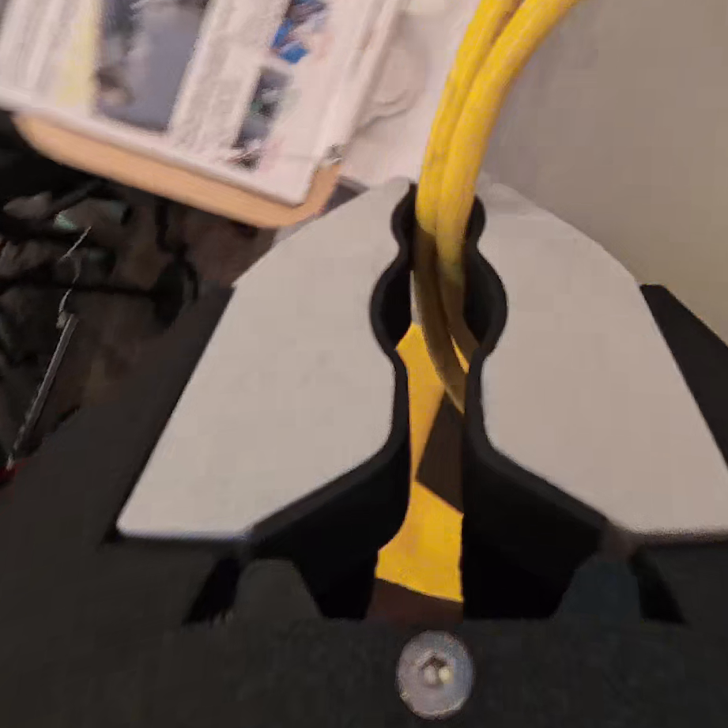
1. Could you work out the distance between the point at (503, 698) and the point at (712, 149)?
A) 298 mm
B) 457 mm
B) 457 mm
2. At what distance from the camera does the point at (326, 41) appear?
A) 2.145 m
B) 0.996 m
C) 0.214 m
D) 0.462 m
D) 0.462 m
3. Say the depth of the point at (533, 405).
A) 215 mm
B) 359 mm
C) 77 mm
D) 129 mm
C) 77 mm
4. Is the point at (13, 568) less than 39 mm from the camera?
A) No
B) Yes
A) No
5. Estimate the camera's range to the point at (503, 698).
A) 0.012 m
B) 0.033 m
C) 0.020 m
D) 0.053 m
D) 0.053 m
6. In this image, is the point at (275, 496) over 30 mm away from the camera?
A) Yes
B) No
A) Yes
